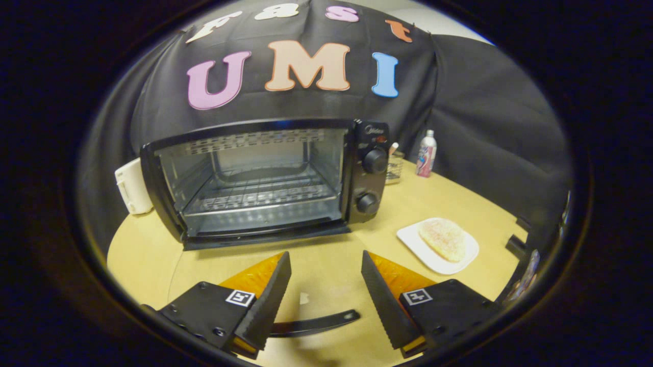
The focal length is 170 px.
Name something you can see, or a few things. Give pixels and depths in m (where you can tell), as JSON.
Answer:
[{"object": "glass jar", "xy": [393, 167]}, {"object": "dark curved bar", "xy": [314, 323]}, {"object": "flat sugared bread", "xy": [443, 238], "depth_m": 0.230}, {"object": "bottle", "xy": [426, 152], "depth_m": 0.501}, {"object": "black toaster oven", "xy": [266, 178]}, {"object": "dark strip", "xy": [266, 237], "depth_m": 0.219}]

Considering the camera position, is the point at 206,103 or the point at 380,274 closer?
the point at 380,274

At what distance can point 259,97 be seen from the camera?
49.4cm

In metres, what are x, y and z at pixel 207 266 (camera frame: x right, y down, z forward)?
(-0.186, 0.134, 0.176)

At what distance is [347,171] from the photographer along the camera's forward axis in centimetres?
22.4

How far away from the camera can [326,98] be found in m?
0.576

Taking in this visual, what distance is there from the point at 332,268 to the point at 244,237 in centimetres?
13.5

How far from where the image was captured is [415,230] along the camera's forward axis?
0.854 feet

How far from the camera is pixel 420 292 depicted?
0.210ft

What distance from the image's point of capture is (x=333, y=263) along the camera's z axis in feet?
0.688

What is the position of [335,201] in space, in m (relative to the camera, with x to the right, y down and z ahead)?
(0.009, 0.020, 0.266)

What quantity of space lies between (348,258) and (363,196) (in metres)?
0.106

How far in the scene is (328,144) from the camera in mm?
268

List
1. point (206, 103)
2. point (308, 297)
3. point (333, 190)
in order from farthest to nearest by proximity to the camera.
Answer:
point (206, 103), point (333, 190), point (308, 297)

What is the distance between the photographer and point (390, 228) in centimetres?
28.3

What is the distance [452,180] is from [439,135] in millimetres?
302

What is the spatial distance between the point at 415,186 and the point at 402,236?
27.8cm

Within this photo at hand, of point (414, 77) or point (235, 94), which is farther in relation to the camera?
point (414, 77)
